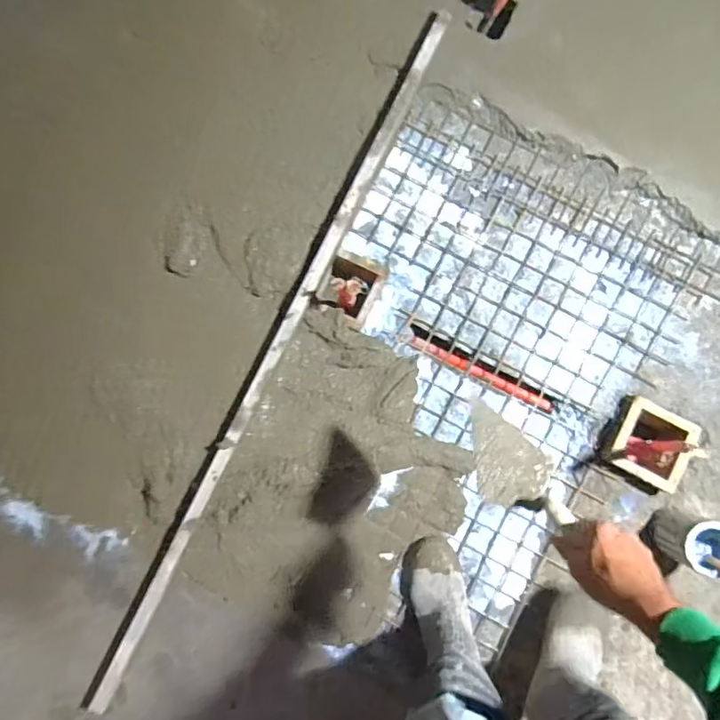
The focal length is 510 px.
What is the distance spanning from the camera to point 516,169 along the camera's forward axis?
3.769ft

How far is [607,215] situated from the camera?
1133mm

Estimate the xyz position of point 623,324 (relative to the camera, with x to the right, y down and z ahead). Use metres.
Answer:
(0.582, -0.080, 1.125)

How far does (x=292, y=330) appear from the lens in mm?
1071

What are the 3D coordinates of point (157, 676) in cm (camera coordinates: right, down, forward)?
(-42.7, 66.9, 107.6)

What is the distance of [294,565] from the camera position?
1.092m

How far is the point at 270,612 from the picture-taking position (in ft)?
3.545

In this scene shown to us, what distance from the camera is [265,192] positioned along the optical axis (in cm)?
114.3

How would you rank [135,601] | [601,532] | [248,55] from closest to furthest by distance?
[601,532], [135,601], [248,55]

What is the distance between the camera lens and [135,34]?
1228 mm

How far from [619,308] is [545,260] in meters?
0.194

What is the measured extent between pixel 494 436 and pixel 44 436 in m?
0.995

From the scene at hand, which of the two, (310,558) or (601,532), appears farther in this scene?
(310,558)

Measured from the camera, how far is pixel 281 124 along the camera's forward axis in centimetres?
117.7

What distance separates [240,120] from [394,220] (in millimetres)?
434

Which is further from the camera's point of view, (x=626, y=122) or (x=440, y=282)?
(x=626, y=122)

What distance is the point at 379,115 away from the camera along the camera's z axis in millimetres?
1140

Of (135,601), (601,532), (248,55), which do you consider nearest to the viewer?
(601,532)

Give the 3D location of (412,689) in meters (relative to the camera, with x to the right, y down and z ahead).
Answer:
(0.110, 0.688, 1.064)

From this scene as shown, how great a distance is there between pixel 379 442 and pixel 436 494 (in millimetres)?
171

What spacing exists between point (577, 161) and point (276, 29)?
0.758m

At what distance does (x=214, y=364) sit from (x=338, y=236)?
15.34 inches
